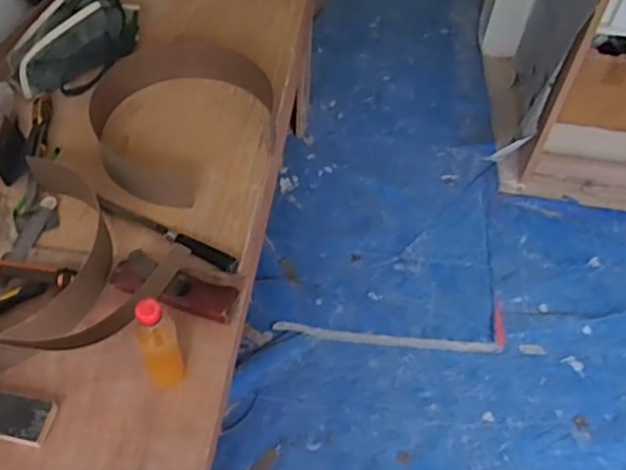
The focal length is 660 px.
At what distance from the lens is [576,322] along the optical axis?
1636 mm

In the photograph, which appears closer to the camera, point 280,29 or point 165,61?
point 165,61

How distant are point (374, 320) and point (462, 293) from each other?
0.778 feet

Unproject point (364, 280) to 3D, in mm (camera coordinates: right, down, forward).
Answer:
(130, 118, 1703)

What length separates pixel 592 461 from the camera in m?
1.434

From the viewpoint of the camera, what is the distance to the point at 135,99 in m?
1.237

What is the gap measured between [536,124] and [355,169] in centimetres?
49.8

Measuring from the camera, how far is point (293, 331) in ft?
5.359

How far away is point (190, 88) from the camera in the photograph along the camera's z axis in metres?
1.279

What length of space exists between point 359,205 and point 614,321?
27.58 inches

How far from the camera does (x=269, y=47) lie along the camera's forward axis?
132.6cm

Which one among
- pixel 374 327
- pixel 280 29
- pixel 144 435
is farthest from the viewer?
pixel 374 327

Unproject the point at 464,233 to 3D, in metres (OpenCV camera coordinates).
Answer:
(0.405, -0.004, 1.800)

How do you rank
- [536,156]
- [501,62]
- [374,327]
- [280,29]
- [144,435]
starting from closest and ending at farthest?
[144,435], [280,29], [374,327], [536,156], [501,62]

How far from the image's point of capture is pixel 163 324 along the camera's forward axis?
2.591 feet

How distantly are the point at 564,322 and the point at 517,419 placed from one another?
29.5cm

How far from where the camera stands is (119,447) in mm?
820

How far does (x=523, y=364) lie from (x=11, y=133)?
1215mm

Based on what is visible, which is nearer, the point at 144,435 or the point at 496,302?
the point at 144,435

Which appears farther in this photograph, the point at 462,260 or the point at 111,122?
the point at 462,260

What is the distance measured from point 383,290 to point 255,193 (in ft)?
2.229

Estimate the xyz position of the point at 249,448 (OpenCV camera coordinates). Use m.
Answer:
(-0.140, 0.467, 1.427)

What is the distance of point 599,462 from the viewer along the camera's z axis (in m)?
1.434
